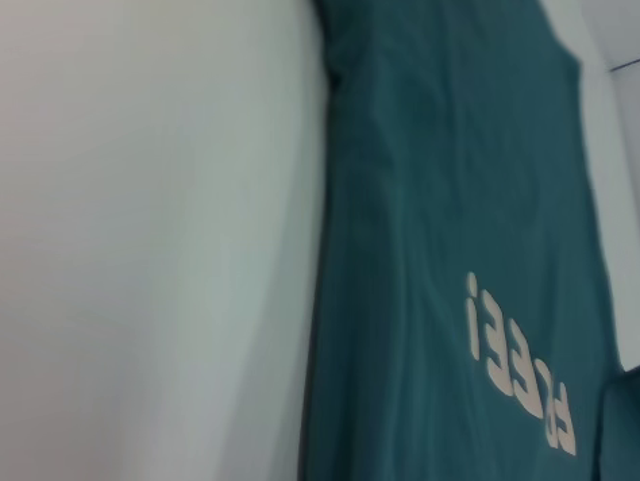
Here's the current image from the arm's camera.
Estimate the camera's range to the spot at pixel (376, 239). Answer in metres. roughly 0.293 metres
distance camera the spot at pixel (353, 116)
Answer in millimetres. roughly 322 millimetres
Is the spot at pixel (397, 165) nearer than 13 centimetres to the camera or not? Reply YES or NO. NO
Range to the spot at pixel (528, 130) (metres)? roughly 0.644 metres
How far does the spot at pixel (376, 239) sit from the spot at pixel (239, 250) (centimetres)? roughly 6.3 centimetres
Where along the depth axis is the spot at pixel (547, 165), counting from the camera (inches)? roughly 26.5 inches
